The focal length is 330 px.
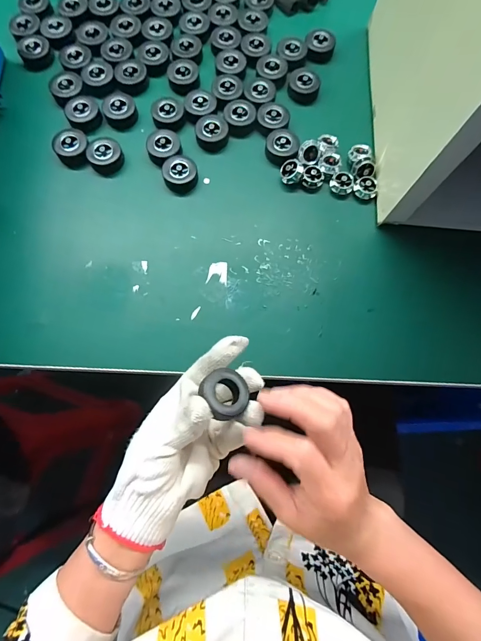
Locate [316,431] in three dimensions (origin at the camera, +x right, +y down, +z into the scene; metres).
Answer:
(0.048, 0.070, 0.209)

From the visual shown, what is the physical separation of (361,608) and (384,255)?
36.3 centimetres

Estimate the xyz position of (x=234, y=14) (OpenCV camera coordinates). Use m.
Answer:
(-0.009, -0.403, 0.440)

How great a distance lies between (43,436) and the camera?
2.175ft

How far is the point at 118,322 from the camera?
33.3 cm

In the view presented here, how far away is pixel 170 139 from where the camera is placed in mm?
380

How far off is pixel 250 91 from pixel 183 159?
0.128 meters

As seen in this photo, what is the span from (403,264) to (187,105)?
310 mm

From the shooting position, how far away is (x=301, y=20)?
46.2cm

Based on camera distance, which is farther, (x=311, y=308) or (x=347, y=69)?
(x=347, y=69)

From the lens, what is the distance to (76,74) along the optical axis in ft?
1.326

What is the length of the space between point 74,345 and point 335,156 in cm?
34.3

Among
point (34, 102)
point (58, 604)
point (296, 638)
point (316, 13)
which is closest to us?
point (296, 638)

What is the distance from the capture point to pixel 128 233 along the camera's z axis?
1.188 ft

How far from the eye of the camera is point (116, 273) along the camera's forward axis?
34.9 centimetres

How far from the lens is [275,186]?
0.382 m

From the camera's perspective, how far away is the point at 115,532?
0.261 metres

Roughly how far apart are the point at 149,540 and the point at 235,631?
0.088 metres

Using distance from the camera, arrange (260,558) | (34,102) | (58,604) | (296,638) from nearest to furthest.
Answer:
(296,638), (58,604), (260,558), (34,102)

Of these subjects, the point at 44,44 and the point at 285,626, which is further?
the point at 44,44

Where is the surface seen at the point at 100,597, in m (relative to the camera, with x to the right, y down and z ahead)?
(-0.111, 0.219, 0.264)

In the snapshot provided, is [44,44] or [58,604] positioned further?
[44,44]

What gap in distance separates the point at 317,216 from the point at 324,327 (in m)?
0.129
